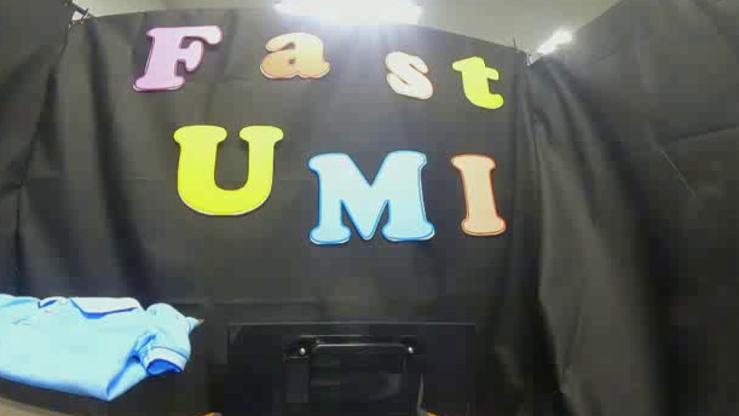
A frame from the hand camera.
The direct distance between the blue shirt at pixel (48, 342) and point (408, 248) works out to 96.2cm.
Point (582, 398) appears at a camera distance of 85.3cm.
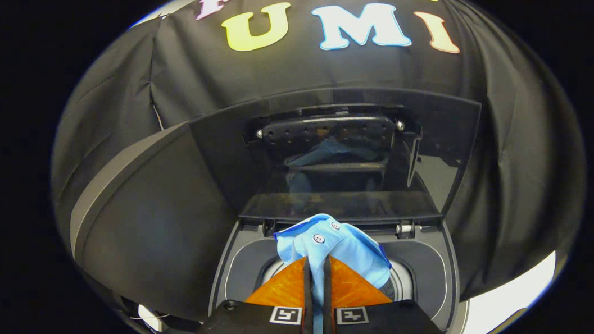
The direct distance between point (285, 283) and point (335, 145) works out to 16.0cm.
Point (236, 68) appears at a camera distance of 67.4cm.
